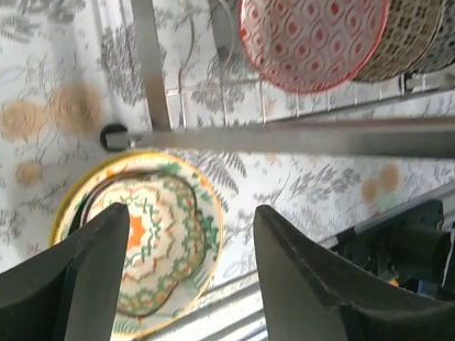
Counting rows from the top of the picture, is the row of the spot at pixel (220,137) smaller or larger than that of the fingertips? smaller
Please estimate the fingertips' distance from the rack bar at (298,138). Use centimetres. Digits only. 5.0
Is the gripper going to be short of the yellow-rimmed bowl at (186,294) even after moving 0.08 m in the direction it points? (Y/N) N
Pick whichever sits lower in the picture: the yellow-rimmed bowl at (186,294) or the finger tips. the yellow-rimmed bowl at (186,294)
